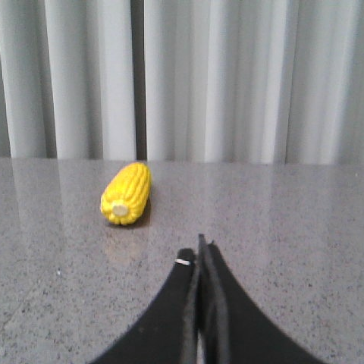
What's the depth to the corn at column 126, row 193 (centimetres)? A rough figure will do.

43 cm or so.

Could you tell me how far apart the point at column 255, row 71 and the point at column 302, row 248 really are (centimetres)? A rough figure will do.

Looks like 39 cm.

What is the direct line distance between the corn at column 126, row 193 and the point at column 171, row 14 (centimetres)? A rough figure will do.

It's about 38 cm.

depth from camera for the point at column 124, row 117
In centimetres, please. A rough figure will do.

71 cm, roughly.

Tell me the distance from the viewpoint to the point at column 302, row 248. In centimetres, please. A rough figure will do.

Estimated at 39 cm.

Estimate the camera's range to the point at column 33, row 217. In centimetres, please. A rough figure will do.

Estimated at 46 cm.

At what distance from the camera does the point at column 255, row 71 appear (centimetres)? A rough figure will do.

Roughly 67 cm from the viewpoint.

